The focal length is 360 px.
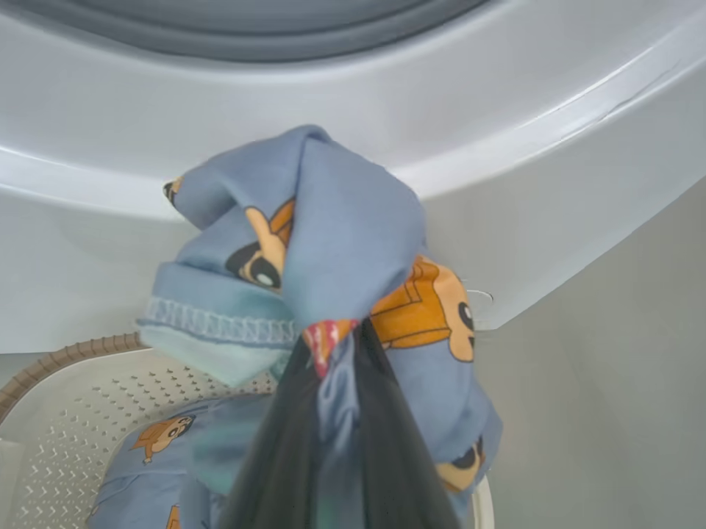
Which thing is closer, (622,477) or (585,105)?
(585,105)

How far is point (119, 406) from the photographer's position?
0.889 ft

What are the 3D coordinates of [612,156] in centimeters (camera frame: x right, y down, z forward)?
(13.8, -5.7, 19.2)

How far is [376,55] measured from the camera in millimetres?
144

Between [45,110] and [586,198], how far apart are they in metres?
0.28

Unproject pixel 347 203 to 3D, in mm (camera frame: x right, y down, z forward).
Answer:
(-2, -17, 100)

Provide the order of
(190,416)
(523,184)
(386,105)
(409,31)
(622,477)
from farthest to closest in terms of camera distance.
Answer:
1. (622,477)
2. (190,416)
3. (523,184)
4. (386,105)
5. (409,31)

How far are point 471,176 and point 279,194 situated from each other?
12.9 centimetres

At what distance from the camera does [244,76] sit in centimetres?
14.2

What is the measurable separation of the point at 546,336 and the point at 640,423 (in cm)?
14.3

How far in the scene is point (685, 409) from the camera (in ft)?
1.47

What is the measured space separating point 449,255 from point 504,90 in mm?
122

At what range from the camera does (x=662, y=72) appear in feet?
0.51

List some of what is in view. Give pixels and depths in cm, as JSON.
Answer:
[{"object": "clothes", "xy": [350, 243], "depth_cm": 9.5}]

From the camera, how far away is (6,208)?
15.6 centimetres

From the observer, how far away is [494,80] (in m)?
0.16

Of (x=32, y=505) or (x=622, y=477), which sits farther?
(x=622, y=477)

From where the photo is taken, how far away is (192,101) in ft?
0.48
